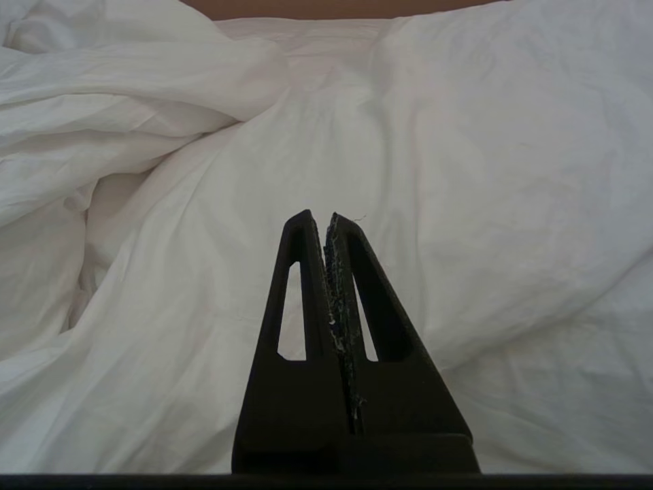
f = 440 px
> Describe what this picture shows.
A black two-fingered gripper points out over rumpled white bedding, with a strip of brown visible at the top edge.
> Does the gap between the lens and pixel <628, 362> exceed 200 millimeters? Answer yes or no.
Yes.
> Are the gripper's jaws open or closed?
Closed, or very nearly closed
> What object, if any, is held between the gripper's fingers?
No object is visibly held
